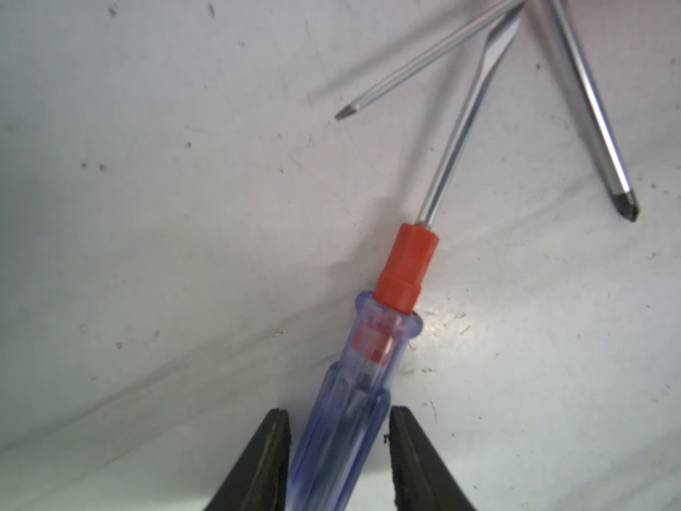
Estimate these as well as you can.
The straight-line distance between pixel (107, 277) and the blue screwdriver @ (406, 270) is 8 cm.
The real-world distance between pixel (63, 450) and pixel (98, 154) is approximately 8 cm.
Measured from the camera, the blue screwdriver @ (406, 270) is 8 cm away.
From where the picture was taken, pixel (531, 193) is about 9 cm away.
The z-distance from the camera to pixel (98, 154) is 7 cm.
